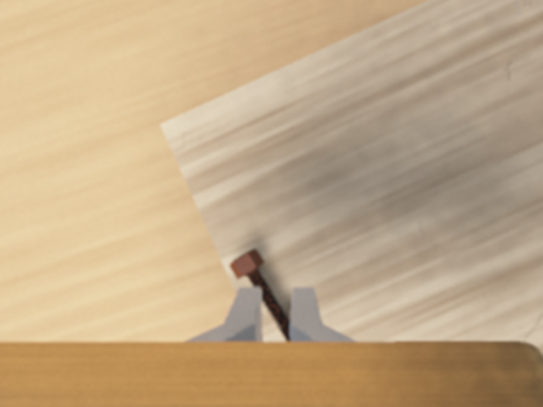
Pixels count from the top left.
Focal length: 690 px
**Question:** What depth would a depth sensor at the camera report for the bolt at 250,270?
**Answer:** Somewhere near 8.7 in.

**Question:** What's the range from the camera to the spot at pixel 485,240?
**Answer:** Depth: 8.8 in.

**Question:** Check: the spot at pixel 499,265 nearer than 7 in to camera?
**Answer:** Nope.

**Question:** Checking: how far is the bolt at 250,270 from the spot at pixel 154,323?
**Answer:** About 1.6 in, straight-line.

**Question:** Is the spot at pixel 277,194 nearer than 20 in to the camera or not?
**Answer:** Yep.

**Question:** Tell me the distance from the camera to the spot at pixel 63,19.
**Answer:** That's 9.6 in.

